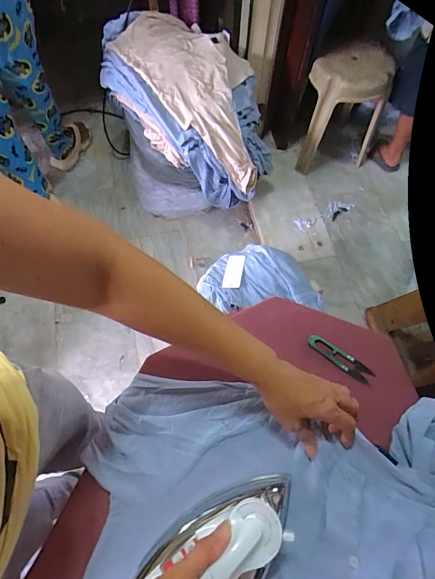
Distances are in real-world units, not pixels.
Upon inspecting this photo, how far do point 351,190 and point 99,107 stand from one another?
1338 mm

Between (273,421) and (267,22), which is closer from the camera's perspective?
(273,421)

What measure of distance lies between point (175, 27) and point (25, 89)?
60.2 centimetres

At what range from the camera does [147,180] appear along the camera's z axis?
4.642 feet

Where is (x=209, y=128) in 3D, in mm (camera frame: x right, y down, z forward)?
(-28, -557, 1205)

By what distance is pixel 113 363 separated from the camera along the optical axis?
1335mm

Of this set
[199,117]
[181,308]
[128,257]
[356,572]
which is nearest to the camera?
[128,257]

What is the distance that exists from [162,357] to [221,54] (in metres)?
1.208

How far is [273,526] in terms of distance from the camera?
33.4 centimetres

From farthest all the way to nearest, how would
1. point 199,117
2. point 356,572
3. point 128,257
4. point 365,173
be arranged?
1. point 365,173
2. point 199,117
3. point 356,572
4. point 128,257

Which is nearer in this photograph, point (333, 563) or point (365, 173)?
point (333, 563)

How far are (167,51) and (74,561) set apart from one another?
1.424 m

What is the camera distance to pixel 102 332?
4.493ft

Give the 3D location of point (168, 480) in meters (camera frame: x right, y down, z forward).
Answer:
(-0.063, 0.247, 0.450)

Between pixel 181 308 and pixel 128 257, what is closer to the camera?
pixel 128 257

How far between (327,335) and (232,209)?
1179 millimetres

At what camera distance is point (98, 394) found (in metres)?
1.315

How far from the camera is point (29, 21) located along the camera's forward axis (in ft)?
3.352

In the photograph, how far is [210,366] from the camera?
1.675 ft

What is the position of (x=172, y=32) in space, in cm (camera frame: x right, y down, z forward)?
(-16.7, -95.9, 129.8)

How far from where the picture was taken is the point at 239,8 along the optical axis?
46.91 inches

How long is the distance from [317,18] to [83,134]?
1.125m

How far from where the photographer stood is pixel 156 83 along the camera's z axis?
1175mm
